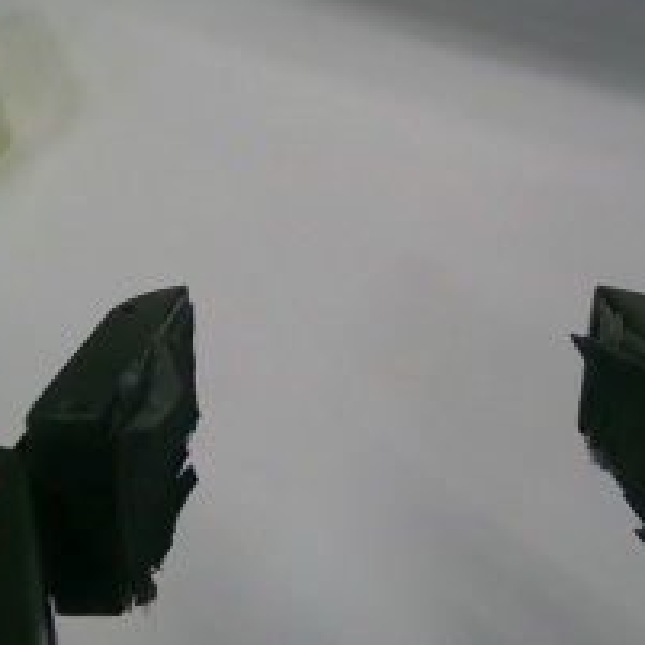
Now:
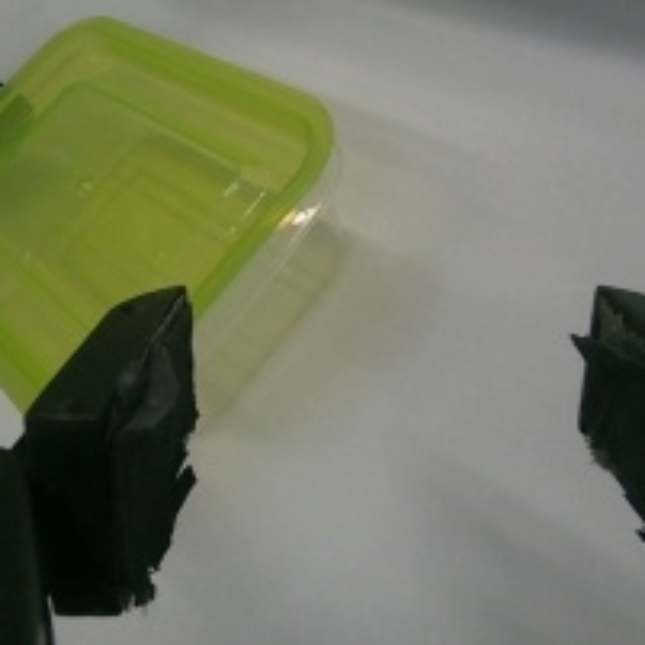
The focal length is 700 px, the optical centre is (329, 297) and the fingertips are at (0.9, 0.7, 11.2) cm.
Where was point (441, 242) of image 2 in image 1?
[439, 254]
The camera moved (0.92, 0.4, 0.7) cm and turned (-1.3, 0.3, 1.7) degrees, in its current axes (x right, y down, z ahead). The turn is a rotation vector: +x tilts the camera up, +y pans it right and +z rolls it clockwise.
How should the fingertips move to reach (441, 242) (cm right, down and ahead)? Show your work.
In image 1: (439, 254)
Lens distortion: small
With the camera's turn undone = (439, 254) rotated by (1.3, -0.3, -1.7) degrees = (434, 235)
Shift in x = 434 - 441 = -7 px, too small to triangulate
Depth: about 21.2 cm
Right of the camera = (x - centre x) * depth / focal length = (441 - 329) * 21.2 / 700 = 3.4 cm
Down from the camera = (y - centre y) * depth / focal length = (242 - 297) * 21.2 / 700 = -1.7 cm
Offset = (right, down, depth) - fingertips = (3.4, -1.7, 21.2) - (0.9, 0.7, 11.2) = (2.5, -2.4, 10.0) cm
Is that point where the fingertips would close? no
